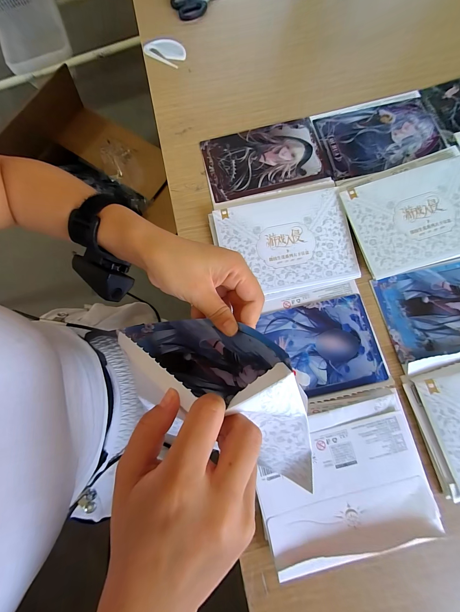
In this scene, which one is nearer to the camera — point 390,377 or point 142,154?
point 390,377

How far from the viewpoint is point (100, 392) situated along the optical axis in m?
0.326

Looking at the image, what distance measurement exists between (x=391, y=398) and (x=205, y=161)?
0.397 meters

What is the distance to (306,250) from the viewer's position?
0.334 meters

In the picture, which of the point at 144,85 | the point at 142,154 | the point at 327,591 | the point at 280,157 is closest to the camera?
the point at 327,591

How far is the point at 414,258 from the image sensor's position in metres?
0.323

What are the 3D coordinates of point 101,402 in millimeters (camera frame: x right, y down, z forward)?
(-166, 122, 324)

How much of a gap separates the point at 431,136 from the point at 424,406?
38.5 centimetres

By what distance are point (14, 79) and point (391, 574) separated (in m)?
1.792

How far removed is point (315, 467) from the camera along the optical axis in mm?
286

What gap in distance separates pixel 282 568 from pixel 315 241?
0.361 meters

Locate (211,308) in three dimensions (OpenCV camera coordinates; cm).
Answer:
(-1.5, 0.1, 20.4)

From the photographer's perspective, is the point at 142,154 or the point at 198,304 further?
the point at 142,154

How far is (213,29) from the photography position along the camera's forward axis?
16.30 inches

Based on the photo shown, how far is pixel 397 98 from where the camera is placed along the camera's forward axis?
384 mm

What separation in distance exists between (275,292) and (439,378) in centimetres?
21.2

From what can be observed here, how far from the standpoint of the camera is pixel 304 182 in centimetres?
36.0

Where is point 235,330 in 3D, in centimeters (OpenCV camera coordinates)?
(0.4, 1.9, 20.6)

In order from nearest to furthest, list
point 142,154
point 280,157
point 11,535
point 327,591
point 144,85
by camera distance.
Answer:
point 11,535 < point 327,591 < point 280,157 < point 142,154 < point 144,85

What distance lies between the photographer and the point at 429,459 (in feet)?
1.009

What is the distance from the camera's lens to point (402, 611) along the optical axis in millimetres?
285

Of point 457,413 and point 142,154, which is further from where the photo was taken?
point 142,154

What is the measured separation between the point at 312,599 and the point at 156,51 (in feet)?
2.549
